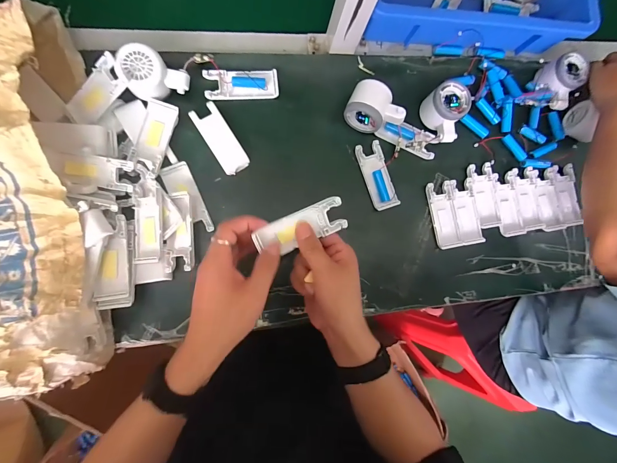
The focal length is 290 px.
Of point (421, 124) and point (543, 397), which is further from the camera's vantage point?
point (543, 397)

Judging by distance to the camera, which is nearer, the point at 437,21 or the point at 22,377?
the point at 22,377

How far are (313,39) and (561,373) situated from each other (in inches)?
28.54

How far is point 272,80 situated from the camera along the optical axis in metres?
0.44

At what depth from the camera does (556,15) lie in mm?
517

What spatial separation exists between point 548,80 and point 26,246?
80.2 cm

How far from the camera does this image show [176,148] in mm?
412

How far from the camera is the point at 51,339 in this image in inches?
12.31

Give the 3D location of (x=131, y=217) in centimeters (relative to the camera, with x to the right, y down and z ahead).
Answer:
(-24.0, -1.9, 39.6)

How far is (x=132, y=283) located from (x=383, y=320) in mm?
985

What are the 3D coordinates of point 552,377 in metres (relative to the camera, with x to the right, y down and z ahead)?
(0.462, 0.276, 0.554)

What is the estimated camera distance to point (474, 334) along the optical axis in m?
0.70

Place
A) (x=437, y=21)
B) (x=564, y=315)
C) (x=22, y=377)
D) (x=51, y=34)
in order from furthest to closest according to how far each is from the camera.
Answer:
(x=564, y=315)
(x=437, y=21)
(x=51, y=34)
(x=22, y=377)

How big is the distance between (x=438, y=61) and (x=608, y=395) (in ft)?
2.04

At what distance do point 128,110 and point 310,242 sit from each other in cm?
32.1

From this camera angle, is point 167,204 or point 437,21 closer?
point 167,204

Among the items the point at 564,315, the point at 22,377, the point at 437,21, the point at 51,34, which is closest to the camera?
the point at 22,377

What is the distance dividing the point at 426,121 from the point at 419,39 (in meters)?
0.15

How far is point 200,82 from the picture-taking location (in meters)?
0.42

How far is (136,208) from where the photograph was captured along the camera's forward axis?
392 mm

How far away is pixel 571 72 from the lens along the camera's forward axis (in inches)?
19.22

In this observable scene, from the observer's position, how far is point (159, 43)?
1.487 ft

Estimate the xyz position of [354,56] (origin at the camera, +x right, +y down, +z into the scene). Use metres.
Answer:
(0.072, -0.275, 0.462)
